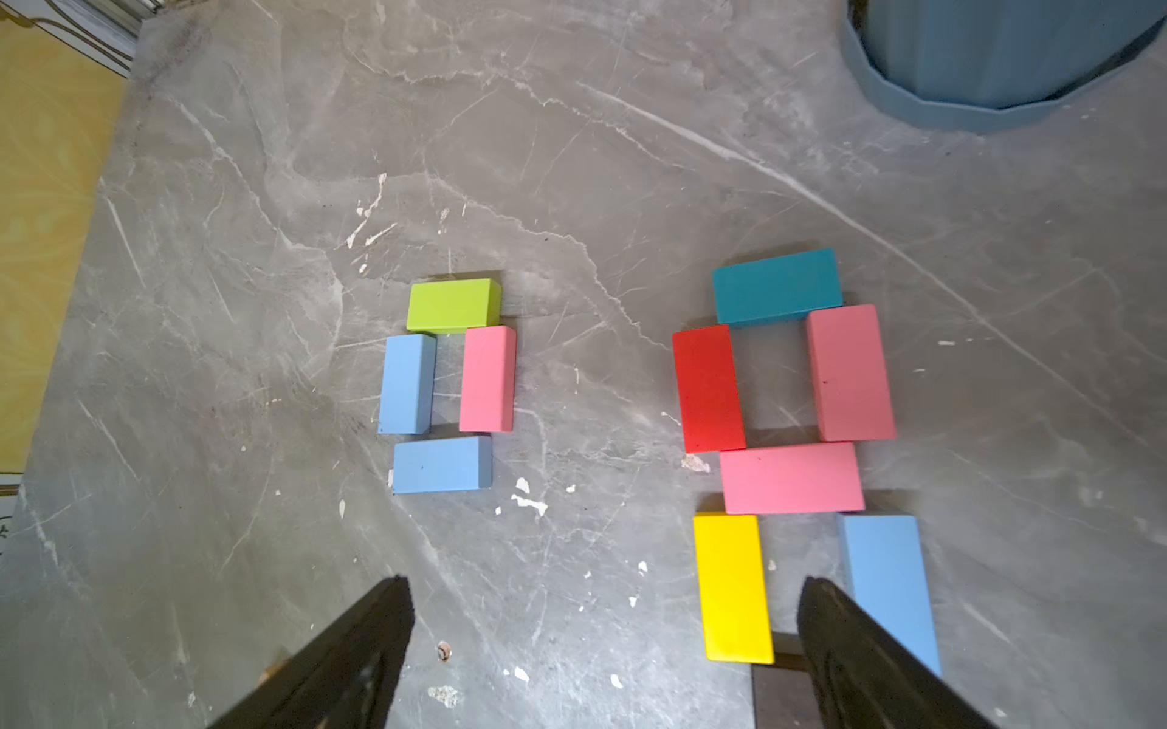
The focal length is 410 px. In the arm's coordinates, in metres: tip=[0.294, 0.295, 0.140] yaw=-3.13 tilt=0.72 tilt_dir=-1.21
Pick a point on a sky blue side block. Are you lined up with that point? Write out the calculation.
Sky blue side block: pixel (407, 381)
Spot straight below the gripper: (669, 521)
Error right in the image ~ -0.161 m
Error up in the image ~ 0.074 m
Image right, in the arm's axes = (cos(yaw), sin(yaw)) = (cos(-3.13), sin(-3.13)) = (-1.000, -0.012)
Image up, in the arm's axes = (-sin(yaw), cos(yaw)) = (0.012, -1.000)
Move = error right * image right + error up * image up = -0.161 * (-1.000, -0.012) + 0.074 * (0.012, -1.000) = (0.162, -0.072) m
New position = tip + move = (0.294, 0.295) + (0.162, -0.072) = (0.456, 0.223) m
Length of the move = sqrt(0.162**2 + (-0.072)**2) = 0.177 m
Lined up (within 0.02 m)? 0.177 >= 0.02, so no
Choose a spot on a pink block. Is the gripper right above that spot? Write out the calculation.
Pink block: pixel (788, 479)
Spot straight below the gripper: (669, 521)
Error right in the image ~ 0.057 m
Error up in the image ~ 0.021 m
Image right, in the arm's axes = (cos(yaw), sin(yaw)) = (cos(-3.13), sin(-3.13)) = (-1.000, -0.012)
Image up, in the arm's axes = (-sin(yaw), cos(yaw)) = (0.012, -1.000)
Move = error right * image right + error up * image up = 0.057 * (-1.000, -0.012) + 0.021 * (0.012, -1.000) = (-0.057, -0.022) m
New position = tip + move = (0.294, 0.295) + (-0.057, -0.022) = (0.237, 0.273) m
Length of the move = sqrt((-0.057)**2 + (-0.022)**2) = 0.061 m
Lined up (within 0.02 m)? 0.061 >= 0.02, so no
